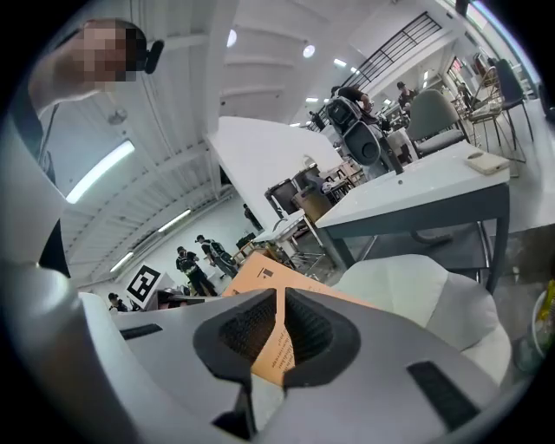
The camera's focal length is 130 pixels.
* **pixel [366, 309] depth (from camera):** 0.062 m
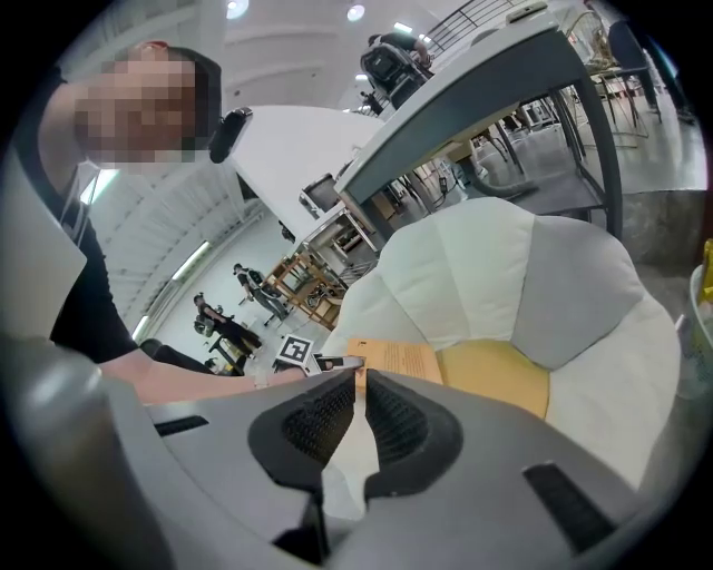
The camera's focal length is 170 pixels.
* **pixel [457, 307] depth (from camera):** 0.412 m
